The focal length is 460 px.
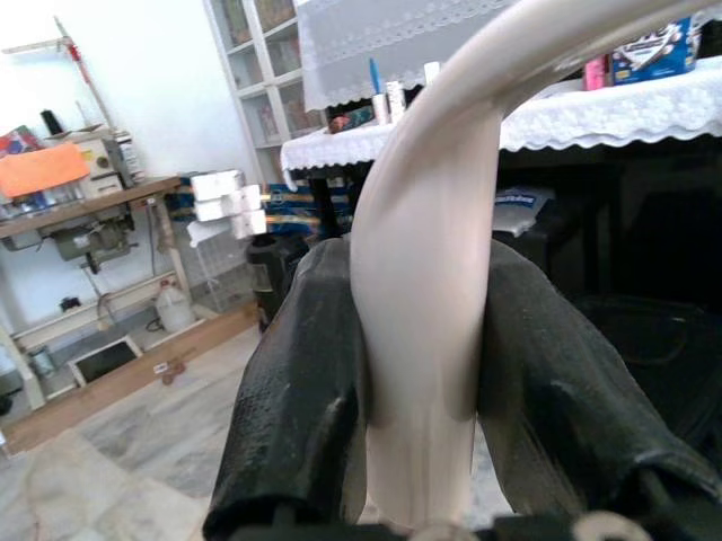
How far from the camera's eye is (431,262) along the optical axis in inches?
2.55

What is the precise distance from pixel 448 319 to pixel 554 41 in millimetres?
55

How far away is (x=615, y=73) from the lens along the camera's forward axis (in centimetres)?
100.8

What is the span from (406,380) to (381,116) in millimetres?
1441

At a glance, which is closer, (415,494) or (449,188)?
(449,188)

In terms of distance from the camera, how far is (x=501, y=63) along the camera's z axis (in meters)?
0.083

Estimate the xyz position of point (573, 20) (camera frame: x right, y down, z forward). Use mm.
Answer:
(36, -41, 77)

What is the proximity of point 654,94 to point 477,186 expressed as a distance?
1.085m

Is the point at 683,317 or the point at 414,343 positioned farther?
the point at 683,317

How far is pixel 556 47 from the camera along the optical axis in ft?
0.273

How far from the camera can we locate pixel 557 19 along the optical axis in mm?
78

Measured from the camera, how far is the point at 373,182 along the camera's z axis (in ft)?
0.213

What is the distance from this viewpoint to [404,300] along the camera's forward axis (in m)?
0.067

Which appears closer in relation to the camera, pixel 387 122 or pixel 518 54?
pixel 518 54

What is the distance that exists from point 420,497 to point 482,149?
6.5cm

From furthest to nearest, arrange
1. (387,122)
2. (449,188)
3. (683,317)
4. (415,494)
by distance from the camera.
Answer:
(387,122), (683,317), (415,494), (449,188)

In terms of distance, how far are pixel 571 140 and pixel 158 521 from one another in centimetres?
131.6

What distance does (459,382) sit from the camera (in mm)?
75

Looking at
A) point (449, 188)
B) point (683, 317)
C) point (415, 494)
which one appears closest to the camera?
point (449, 188)

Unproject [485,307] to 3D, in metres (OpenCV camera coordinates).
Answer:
(0.019, 0.007, 0.072)

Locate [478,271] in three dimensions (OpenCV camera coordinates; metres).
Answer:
(0.018, 0.001, 0.069)

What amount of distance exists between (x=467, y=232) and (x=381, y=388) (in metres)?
0.029

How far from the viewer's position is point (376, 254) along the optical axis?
0.217ft
